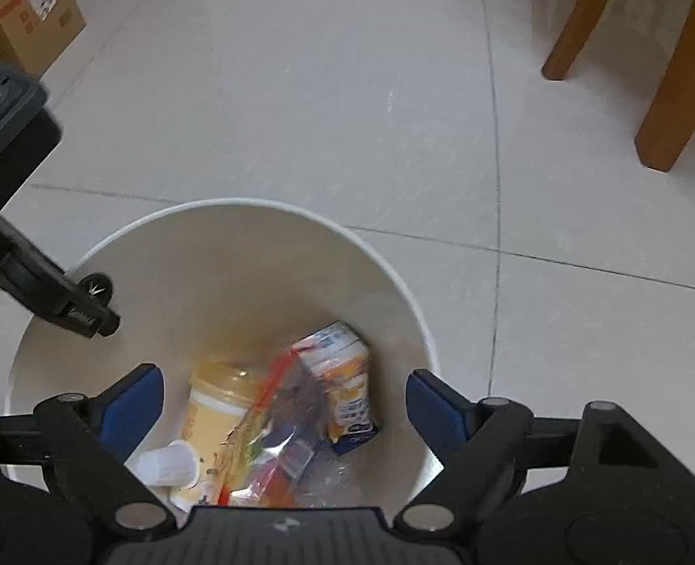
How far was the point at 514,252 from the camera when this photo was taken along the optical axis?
59.7 cm

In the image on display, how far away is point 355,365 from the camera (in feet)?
1.109

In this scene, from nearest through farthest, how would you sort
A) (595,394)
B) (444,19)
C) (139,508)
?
(139,508), (595,394), (444,19)

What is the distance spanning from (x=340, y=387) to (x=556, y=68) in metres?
0.703

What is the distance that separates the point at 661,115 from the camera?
0.582 metres

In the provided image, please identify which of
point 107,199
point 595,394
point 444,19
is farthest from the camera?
point 444,19

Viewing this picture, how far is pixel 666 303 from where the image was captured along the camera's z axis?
55.1 centimetres

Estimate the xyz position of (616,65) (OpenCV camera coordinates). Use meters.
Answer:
(0.540, -0.408, 0.774)

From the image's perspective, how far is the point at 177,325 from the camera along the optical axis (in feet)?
1.166

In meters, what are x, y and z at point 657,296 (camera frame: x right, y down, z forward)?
(0.419, 0.024, 0.555)

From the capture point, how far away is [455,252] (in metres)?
0.599

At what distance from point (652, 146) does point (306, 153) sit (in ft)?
1.787

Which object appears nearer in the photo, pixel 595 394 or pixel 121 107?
pixel 595 394

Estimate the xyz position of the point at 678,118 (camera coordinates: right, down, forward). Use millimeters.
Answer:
(493, -226, 555)

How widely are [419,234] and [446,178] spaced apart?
102mm

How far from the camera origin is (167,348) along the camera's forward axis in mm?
362

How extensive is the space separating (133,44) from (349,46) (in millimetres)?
473

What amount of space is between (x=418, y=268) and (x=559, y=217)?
220mm

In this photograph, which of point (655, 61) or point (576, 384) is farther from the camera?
point (655, 61)

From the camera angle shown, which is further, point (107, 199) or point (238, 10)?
point (238, 10)

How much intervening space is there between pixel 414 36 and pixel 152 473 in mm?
815

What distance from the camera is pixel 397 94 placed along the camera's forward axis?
737 millimetres

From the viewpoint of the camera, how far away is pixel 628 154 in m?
0.669
